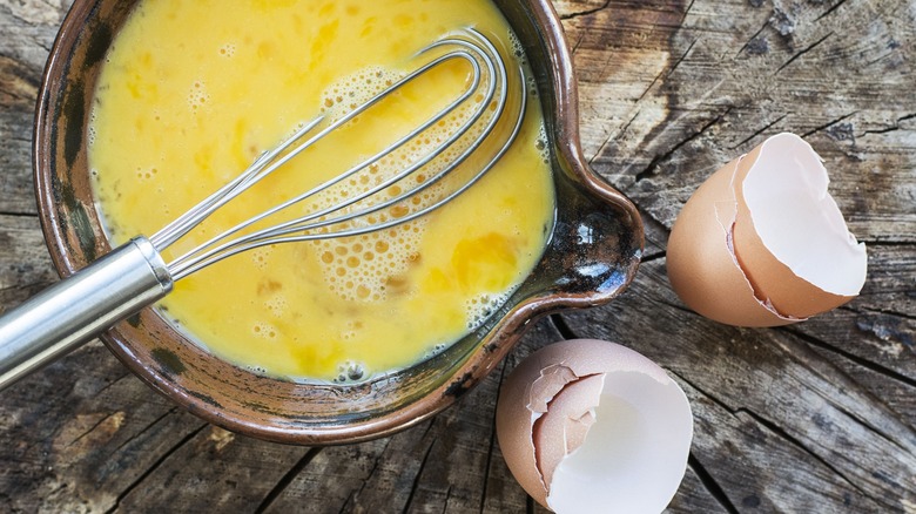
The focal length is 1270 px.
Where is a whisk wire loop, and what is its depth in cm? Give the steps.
Location: (337, 212)
Edges: (168, 265), (524, 82)
Size in pixels = sqrt((524 - 168)^2 + (265 - 82)^2) = 400 px
True size ≈ 9.2 cm
Distance from the camera = focal length * true size / size in pixels = 1270 * 9.2 / 400 = 29.2 cm
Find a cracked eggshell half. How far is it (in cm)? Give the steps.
Location: (766, 239)
Edges: (679, 293), (832, 200)
Size in pixels = sqrt((832 - 679)^2 + (293 - 200)^2) = 179 px
True size ≈ 4.1 cm
Distance from the camera = focal length * true size / size in pixels = 1270 * 4.1 / 179 = 29.1 cm
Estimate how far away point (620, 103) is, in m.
0.32
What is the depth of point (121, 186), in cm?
29.5
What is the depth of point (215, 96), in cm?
29.5
